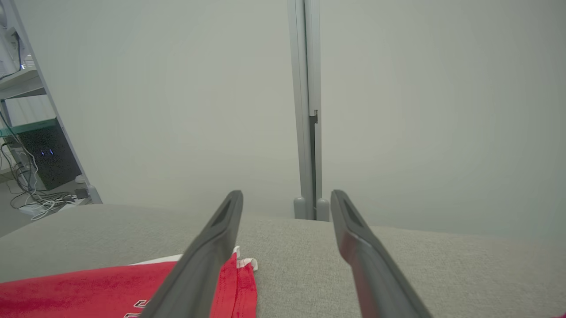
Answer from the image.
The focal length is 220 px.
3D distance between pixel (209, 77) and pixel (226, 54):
0.084 m.
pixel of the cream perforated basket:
No cream perforated basket in this image.
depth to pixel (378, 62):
0.494 m.
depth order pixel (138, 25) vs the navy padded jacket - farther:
No navy padded jacket in view.
